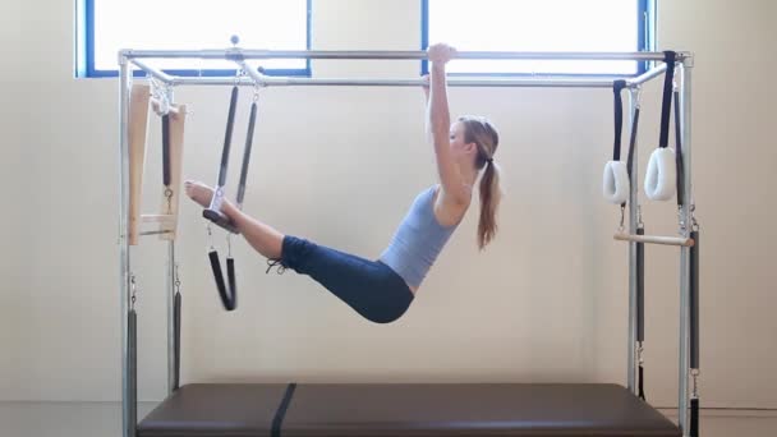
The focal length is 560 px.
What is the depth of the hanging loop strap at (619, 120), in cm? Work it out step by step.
Edges: (619, 79), (613, 160)
Physical span ≈ 33.2 cm
Span in pixels = √((619 − 613)² + (160 − 79)²) = 81 px
Distance = focal length × physical span / span in pixels = 560 × 33.2 / 81 = 229.5 cm
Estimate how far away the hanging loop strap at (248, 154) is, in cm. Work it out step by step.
Edges: (255, 101), (238, 206)
Physical span ≈ 38.9 cm
Span in pixels = √((255 − 238)² + (206 − 101)²) = 106 px
Distance = focal length × physical span / span in pixels = 560 × 38.9 / 106 = 205.5 cm
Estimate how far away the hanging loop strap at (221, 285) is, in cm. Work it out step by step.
Edges: (216, 250), (231, 310)
Physical span ≈ 22.6 cm
Span in pixels = √((231 − 216)² + (310 − 250)²) = 62 px
Distance = focal length × physical span / span in pixels = 560 × 22.6 / 62 = 204.1 cm
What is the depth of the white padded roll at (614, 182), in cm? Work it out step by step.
Edges: (616, 160), (616, 204)
Physical span ≈ 17.3 cm
Span in pixels = 204 − 160 = 44 px
Distance = focal length × physical span / span in pixels = 560 × 17.3 / 44 = 220.2 cm
